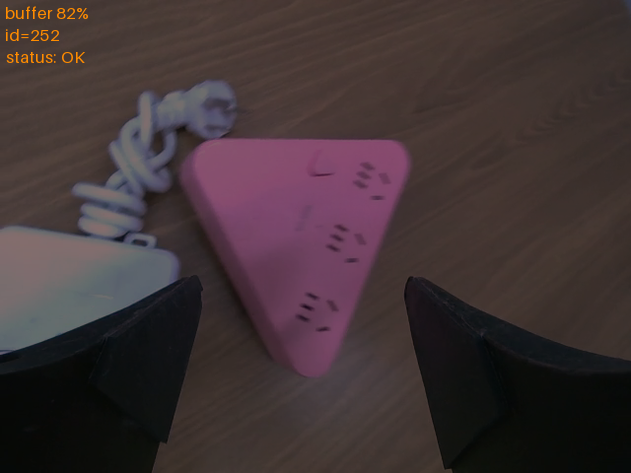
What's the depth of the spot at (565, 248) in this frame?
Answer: 0.323 m
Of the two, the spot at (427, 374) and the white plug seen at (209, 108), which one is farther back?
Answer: the white plug seen at (209, 108)
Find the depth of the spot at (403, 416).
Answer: 0.252 m
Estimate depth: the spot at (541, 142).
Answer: 0.329 m
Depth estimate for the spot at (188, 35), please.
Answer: 0.232 m
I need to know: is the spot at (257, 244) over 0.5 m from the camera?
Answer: nope
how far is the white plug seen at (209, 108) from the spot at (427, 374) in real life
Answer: 0.176 m
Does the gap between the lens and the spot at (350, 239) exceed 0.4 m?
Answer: nope
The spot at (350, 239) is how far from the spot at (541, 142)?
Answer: 0.223 m
